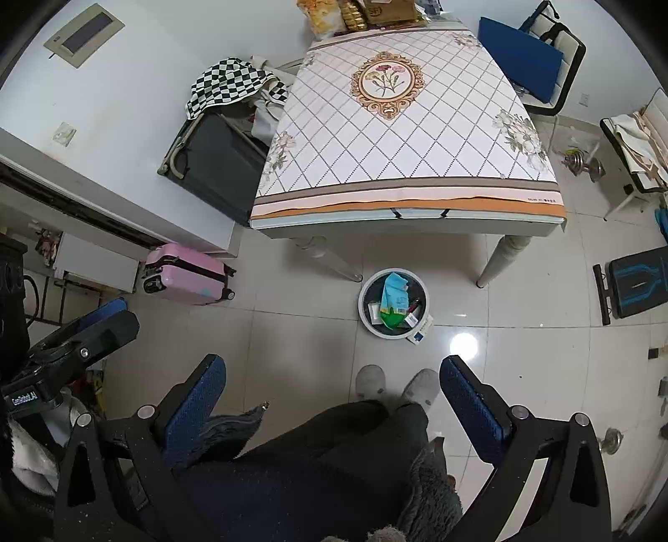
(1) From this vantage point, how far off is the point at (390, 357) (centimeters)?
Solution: Somewhere near 110.5 centimeters.
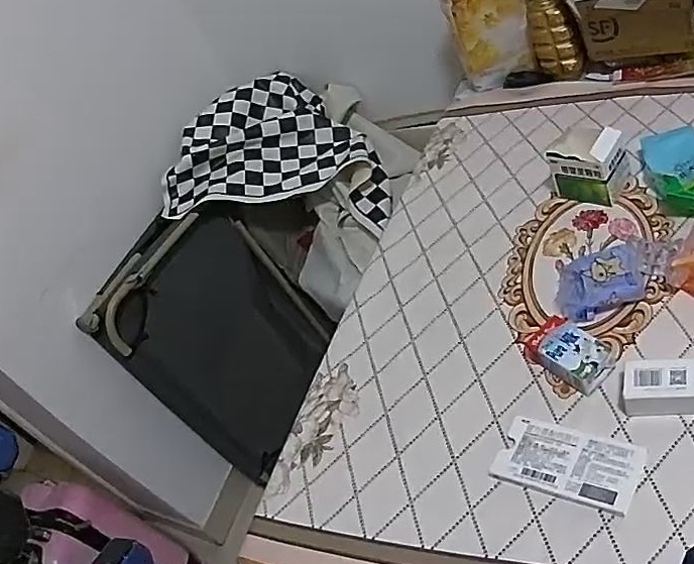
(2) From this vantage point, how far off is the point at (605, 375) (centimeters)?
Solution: Somewhere near 63.4 centimeters.
